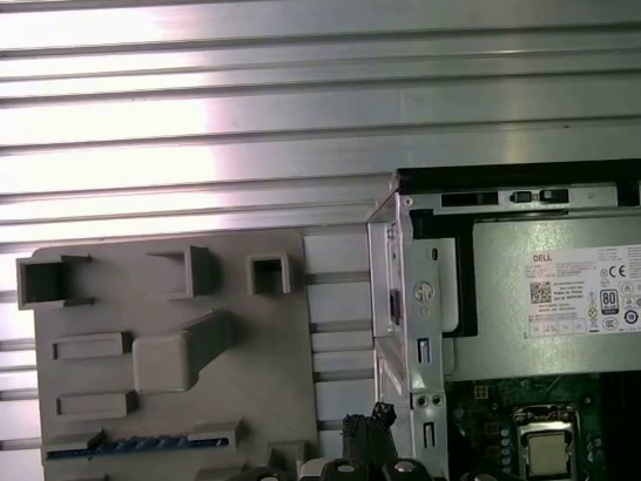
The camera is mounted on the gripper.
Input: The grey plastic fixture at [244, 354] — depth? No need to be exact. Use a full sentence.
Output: The distance from the camera to the grey plastic fixture at [244, 354] comes out to 37 cm.
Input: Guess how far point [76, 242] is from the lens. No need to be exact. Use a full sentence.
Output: Seen from the camera, point [76, 242] lies at a depth of 39 cm.
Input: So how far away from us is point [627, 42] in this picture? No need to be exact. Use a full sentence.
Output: Along the camera's viewing axis, point [627, 42] is 39 cm out.
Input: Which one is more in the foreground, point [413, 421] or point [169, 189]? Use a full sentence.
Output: Out of point [413, 421] and point [169, 189], closest to the camera is point [413, 421].
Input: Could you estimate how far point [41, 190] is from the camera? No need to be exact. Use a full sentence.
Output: The depth of point [41, 190] is 39 cm.
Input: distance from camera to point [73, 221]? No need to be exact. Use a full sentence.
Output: The depth of point [73, 221] is 39 cm.
